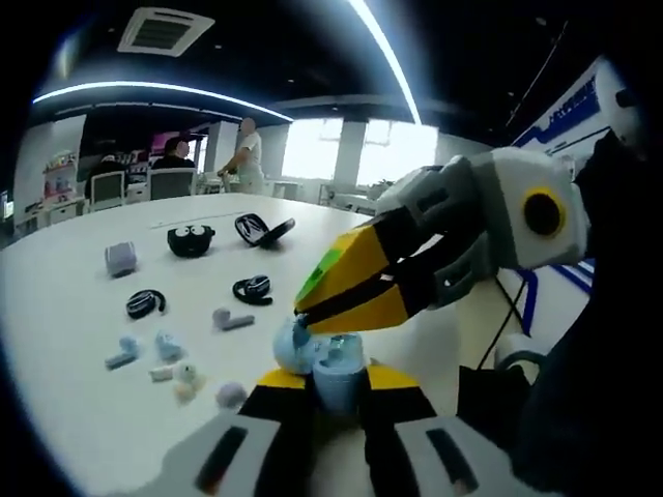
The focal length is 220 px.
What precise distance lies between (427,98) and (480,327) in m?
3.76

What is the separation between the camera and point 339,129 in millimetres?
4494

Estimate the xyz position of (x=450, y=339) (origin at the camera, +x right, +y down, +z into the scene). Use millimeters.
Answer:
(108, 74, 179)

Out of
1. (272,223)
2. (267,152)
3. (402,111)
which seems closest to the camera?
(272,223)

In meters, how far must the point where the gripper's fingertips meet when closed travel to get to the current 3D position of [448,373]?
0.10

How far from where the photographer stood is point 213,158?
4932 mm

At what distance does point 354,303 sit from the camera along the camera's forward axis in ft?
0.31

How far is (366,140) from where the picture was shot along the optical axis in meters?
4.35

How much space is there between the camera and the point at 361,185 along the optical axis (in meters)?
4.56

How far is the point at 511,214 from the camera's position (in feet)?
0.30

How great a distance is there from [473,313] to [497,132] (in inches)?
151.03

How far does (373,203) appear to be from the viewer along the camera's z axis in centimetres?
227.9

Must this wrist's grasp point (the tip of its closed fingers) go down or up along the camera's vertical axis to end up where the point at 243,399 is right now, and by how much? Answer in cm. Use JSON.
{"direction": "down", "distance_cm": 2.5}

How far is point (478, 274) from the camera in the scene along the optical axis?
12.0 cm

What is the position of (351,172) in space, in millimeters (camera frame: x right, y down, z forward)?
(337, -1969, 4582)

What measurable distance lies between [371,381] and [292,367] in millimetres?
35

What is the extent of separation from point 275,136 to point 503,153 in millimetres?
6412

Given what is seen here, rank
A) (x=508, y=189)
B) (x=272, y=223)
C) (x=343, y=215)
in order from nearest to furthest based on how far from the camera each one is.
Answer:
(x=508, y=189), (x=272, y=223), (x=343, y=215)

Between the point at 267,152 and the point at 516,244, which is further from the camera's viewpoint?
the point at 267,152

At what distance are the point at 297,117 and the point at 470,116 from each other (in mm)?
4136

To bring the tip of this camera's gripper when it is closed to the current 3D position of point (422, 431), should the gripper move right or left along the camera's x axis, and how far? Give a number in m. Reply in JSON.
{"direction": "right", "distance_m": 0.030}

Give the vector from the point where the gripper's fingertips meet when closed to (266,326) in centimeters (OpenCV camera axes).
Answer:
(-5.4, 0.3, 4.1)

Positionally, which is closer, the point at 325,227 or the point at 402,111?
the point at 325,227

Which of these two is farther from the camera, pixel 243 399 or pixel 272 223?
pixel 272 223

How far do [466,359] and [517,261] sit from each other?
137.9cm

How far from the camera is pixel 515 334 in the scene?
0.32 metres

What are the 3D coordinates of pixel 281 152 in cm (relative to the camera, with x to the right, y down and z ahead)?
(-147.9, -289.8, 522.1)
